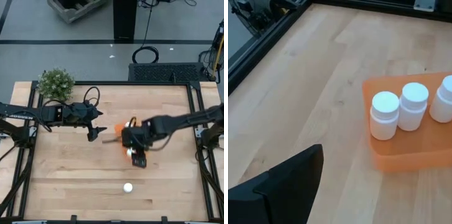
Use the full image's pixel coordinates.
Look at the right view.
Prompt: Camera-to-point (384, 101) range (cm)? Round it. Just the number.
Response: 25

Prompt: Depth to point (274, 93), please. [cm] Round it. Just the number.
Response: 39

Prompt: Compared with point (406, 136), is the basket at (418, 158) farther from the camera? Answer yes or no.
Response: No

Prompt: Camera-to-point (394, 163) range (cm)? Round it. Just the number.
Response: 25

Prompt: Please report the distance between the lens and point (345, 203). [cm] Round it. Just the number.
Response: 26

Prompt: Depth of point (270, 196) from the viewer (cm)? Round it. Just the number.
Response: 6

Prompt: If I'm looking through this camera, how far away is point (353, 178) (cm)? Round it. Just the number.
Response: 27

